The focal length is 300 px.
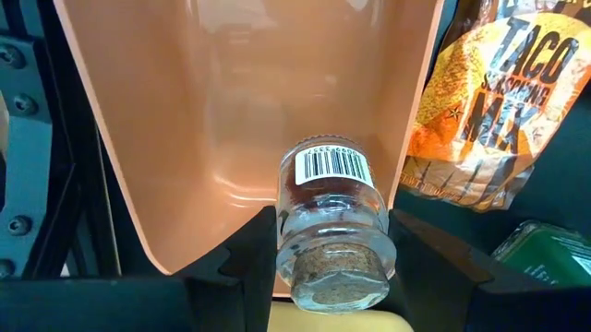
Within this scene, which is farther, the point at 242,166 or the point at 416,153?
the point at 242,166

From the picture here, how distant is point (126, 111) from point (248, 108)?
0.06 metres

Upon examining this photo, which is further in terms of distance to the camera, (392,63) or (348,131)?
(348,131)

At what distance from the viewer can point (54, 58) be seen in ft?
0.39

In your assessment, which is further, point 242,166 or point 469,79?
point 242,166

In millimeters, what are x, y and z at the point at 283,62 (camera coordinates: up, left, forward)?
(49, 7, 137)

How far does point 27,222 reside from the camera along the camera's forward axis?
13.2cm

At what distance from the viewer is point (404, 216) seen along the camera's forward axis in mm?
95

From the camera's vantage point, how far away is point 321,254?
0.268 ft

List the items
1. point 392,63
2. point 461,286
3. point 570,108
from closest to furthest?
point 461,286 < point 392,63 < point 570,108

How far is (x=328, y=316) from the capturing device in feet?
0.72

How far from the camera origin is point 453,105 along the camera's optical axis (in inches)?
5.28

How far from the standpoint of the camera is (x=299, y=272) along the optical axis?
3.24 inches

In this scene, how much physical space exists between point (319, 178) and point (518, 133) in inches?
4.24

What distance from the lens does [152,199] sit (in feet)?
0.42

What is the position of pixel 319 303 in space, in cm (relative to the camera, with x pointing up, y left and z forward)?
(-3.9, -0.6, 8.6)

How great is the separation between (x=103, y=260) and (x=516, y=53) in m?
0.26

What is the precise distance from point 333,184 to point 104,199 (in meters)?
0.16

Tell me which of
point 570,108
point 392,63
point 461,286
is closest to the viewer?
point 461,286

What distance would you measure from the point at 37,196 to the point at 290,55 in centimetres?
13.0

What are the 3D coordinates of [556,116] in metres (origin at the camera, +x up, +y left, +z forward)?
(0.024, -0.119, 0.136)

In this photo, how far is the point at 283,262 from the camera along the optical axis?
87 millimetres

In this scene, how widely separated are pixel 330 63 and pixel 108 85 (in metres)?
0.09
